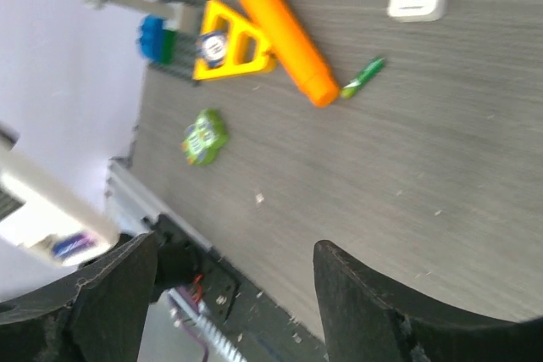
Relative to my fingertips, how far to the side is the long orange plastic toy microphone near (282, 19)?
1.7 in to the right to line up with the long orange plastic toy microphone.
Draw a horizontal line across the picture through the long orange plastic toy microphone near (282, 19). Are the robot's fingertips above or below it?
In the picture, the robot's fingertips are below the long orange plastic toy microphone near (282, 19).
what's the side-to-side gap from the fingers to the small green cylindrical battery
4.6 in to the right.
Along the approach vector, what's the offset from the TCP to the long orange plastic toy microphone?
Approx. 11.0 in.
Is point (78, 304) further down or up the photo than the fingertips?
Point (78, 304) is further down in the photo.
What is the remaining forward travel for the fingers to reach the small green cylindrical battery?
The small green cylindrical battery: 8.1 in.
